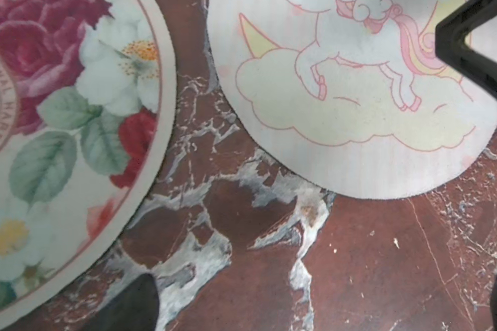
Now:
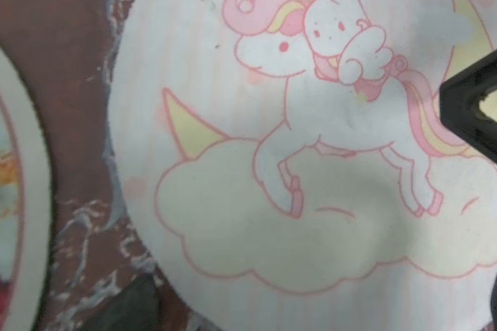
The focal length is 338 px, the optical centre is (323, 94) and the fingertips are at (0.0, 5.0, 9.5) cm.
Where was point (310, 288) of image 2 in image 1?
[329, 142]
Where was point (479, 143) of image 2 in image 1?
[460, 66]
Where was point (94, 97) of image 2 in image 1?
[197, 15]
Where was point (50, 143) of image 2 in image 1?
[174, 40]
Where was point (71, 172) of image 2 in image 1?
[185, 59]
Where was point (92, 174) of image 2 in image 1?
[197, 62]
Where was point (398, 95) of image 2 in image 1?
[394, 31]
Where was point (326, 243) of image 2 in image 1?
[341, 118]
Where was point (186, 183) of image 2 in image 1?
[254, 71]
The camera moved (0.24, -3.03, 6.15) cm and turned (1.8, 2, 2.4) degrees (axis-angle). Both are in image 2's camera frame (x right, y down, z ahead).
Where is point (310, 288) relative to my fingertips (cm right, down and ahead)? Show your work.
Match in image 1: (329, 142)
Lens distortion: small
Without the rotation = (329, 142) rotated by (-1.8, -2, -2.4) degrees = (319, 153)
Shift in y = 153 − 288 = -135 px
Pixels from centre = 153 − 94 = 59 px
Depth = (focal length × move down − pixels from centre × move ahead) ÷ shift = (338 × (-3.03) − 59 × 6.15) ÷ (-135) = (-1024.14 − 362.85) ÷ (-135) = -1386.99 ÷ (-135) = 10.3 cm
Right of the camera ≈ -0.4 cm
Down from the camera ≈ 5.6 cm
From the fingertips = (right, down, depth) − fingertips = (-0.4, 5.6, 10.3) − (0.0, 5.0, 9.5) = (-0.4, 0.6, 0.8) cm
Would closing now pinch that exact spot? yes
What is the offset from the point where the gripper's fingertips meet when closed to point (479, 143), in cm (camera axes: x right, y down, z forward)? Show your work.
Match in image 1: (460, 66)
Lens distortion: small, but non-square pixels can throw off triangulation
Depth ≈ 10.7 cm
Right of the camera = (x − centre x) × depth ÷ focal length = (479 − 323) × 10.7 ÷ 338 = 4.9 cm
Down from the camera = (y − centre y) × depth ÷ focal length = (143 − 94) × 10.7 ÷ 338 = 1.6 cm
From the fingertips = (right, down, depth) − fingertips = (4.9, 1.6, 10.7) − (0.0, 5.0, 9.5) = (4.9, -3.4, 1.2) cm
Would closing now pinch that exact spot? no
